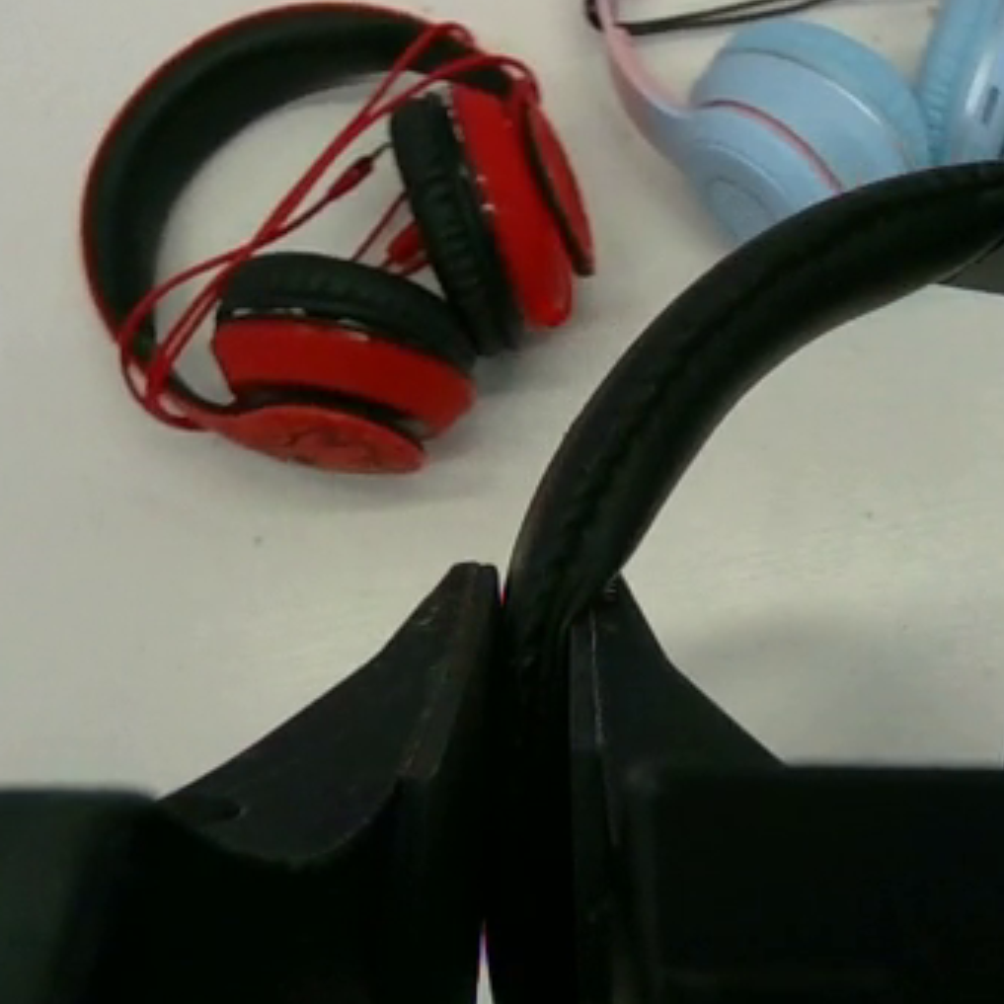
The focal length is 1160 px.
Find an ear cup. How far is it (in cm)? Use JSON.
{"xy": [442, 185], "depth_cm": 35.1}
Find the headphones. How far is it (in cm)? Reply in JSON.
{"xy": [345, 359], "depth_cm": 34.3}
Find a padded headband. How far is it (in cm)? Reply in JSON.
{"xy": [259, 63], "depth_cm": 43.3}
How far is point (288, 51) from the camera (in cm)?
43.1
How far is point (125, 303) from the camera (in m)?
0.40
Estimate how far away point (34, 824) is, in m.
0.03
